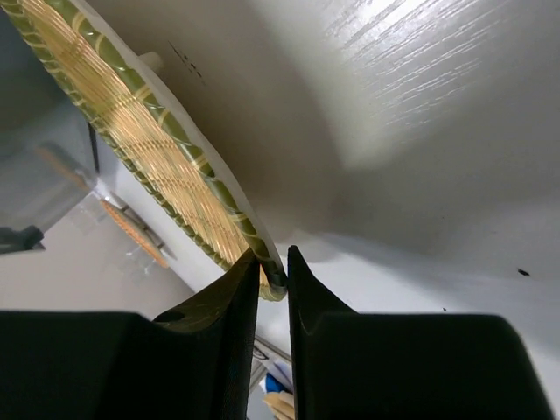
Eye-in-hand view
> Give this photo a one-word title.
Grasp
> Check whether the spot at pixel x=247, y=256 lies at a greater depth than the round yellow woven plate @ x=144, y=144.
no
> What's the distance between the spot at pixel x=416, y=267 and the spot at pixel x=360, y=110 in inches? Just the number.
2.4
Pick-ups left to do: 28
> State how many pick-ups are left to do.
28 pick-ups
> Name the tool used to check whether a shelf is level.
A spirit level
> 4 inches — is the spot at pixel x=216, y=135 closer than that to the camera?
no
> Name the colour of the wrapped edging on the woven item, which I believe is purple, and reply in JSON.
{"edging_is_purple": false, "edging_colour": "green"}
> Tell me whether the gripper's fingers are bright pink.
No, they're black.
